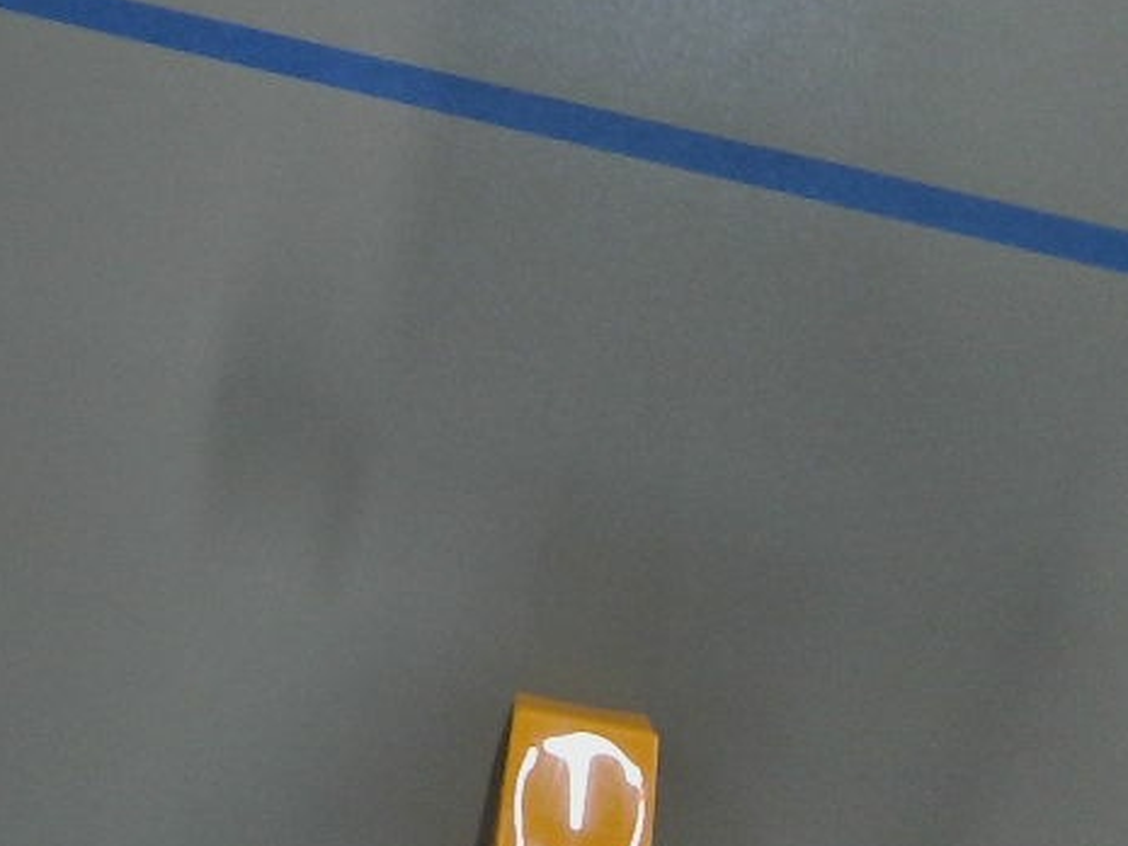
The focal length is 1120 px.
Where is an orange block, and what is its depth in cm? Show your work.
Location: (578, 796)
Edge pixels: (497, 816), (651, 837)
Span in the image = √((651 − 497)² + (837 − 816)²) = 155 px
Actual span ≈ 3.1 cm
Depth = focal length × actual span ÷ span in the image = 1120 × 3.1 ÷ 155 = 22.4 cm
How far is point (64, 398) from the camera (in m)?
0.27
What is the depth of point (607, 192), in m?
0.27
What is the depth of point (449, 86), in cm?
27.6
